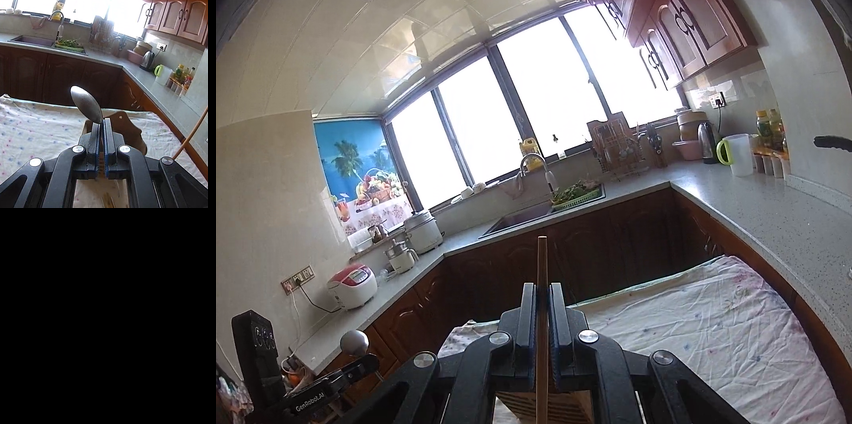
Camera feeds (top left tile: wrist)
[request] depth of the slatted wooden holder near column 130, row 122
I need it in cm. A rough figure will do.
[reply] 32 cm
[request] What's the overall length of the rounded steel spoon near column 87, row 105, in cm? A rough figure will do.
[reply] 4 cm
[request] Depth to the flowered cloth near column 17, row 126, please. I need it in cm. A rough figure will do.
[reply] 38 cm
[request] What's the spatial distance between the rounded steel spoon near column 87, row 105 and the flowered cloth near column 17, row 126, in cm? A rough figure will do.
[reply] 40 cm
